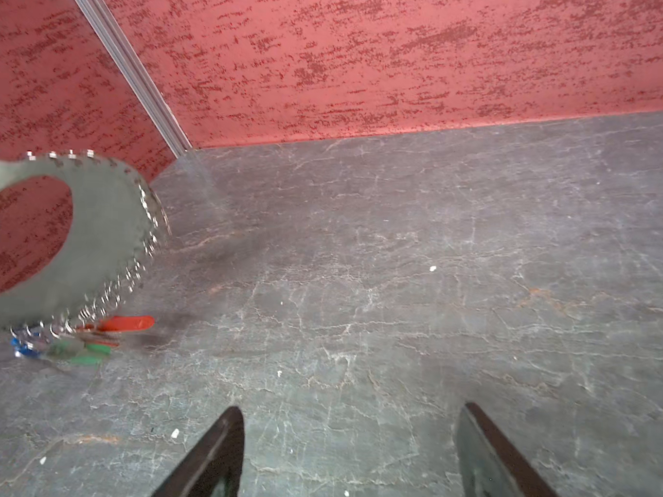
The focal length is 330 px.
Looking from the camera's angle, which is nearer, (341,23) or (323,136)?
(341,23)

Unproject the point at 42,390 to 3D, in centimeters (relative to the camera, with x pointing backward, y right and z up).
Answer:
(-40.1, -33.3, -15.3)

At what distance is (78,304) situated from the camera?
0.955 feet

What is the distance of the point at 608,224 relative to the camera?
0.31 metres

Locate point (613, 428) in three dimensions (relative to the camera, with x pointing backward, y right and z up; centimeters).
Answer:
(-20.9, 18.4, -11.0)

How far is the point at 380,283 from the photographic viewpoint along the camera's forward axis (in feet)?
1.15

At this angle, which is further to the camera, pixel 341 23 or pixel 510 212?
pixel 341 23

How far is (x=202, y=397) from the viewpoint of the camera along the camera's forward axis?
0.33 metres

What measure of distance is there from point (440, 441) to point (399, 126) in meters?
0.48

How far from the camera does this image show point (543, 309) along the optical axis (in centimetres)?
27.6

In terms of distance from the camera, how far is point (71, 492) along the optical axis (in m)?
0.30

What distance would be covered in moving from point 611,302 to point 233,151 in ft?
2.26

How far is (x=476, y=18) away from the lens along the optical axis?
1.395 feet

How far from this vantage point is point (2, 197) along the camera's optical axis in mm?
593

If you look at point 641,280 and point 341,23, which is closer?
point 641,280

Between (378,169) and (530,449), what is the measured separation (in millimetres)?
374

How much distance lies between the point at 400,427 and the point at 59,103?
799 mm
